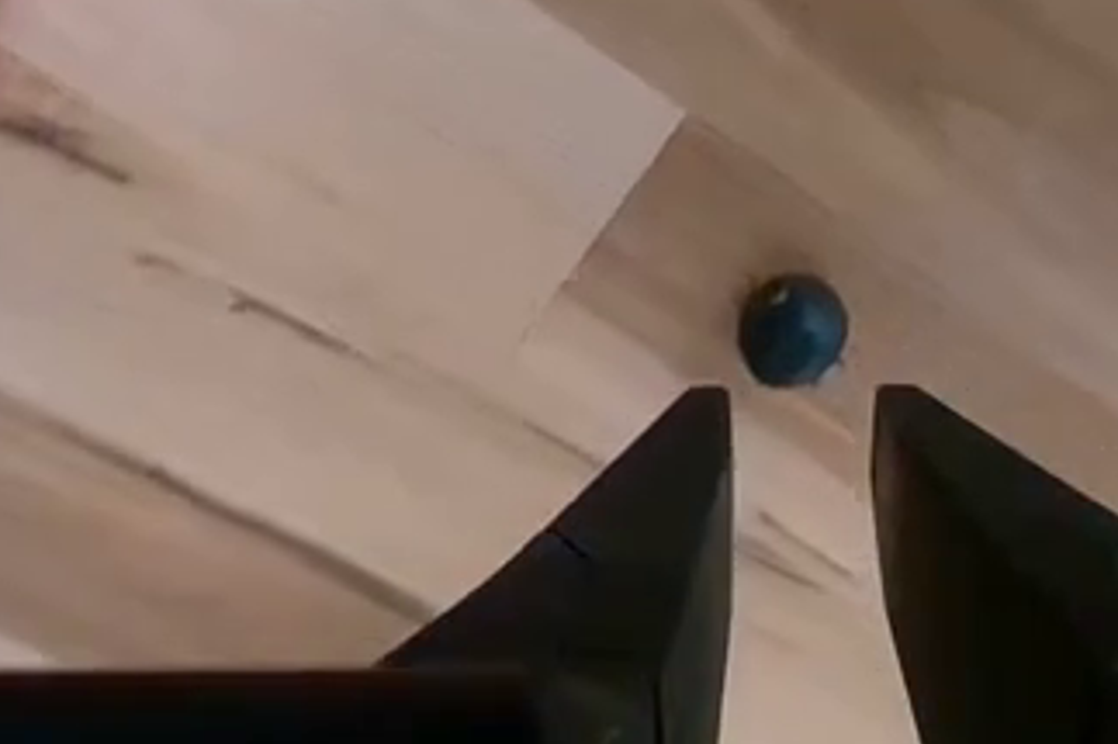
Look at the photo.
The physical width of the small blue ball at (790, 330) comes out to 1.4 cm.
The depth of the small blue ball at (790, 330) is 14.7 cm.
